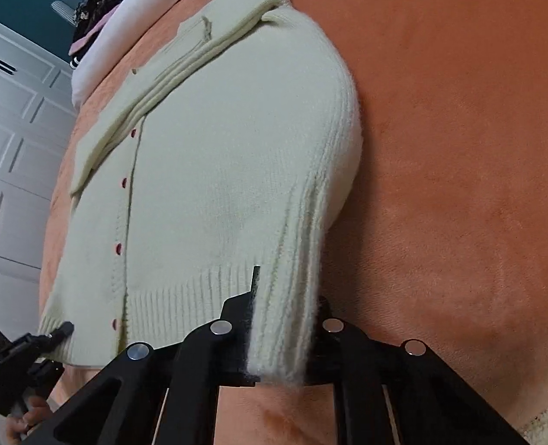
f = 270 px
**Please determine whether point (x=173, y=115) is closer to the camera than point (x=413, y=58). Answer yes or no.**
No.

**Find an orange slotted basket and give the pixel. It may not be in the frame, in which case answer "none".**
none

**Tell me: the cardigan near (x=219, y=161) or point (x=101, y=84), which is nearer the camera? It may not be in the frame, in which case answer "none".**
The cardigan near (x=219, y=161).

